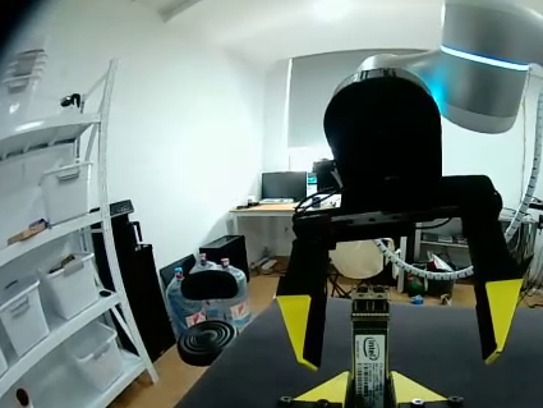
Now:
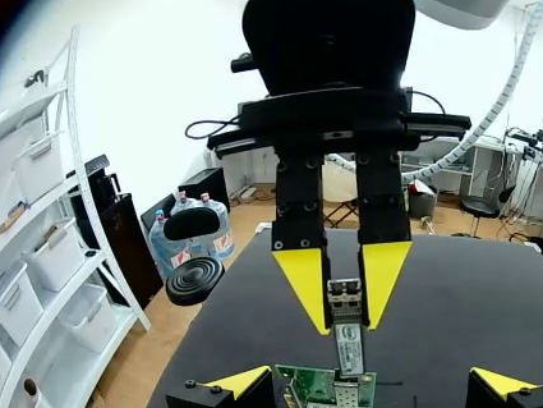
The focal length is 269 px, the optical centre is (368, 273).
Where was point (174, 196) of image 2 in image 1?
[194, 256]
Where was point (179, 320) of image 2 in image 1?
[186, 379]
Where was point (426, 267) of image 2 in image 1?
[448, 337]
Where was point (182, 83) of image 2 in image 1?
[209, 145]
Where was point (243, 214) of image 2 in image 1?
[261, 285]
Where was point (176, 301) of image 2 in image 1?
[187, 359]
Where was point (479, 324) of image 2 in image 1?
[510, 392]
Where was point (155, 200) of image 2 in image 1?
[174, 258]
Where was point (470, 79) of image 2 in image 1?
[484, 152]
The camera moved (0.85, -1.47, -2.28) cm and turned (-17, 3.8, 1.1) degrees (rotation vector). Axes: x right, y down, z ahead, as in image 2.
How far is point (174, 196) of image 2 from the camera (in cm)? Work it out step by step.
Same point in image 1: (194, 256)
Lens distortion: too large to triangulate
Depth by eye ≈ 185.3 cm
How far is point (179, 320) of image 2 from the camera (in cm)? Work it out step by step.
Same point in image 1: (186, 379)
Lens distortion: too large to triangulate
Depth by eye ≈ 131.0 cm
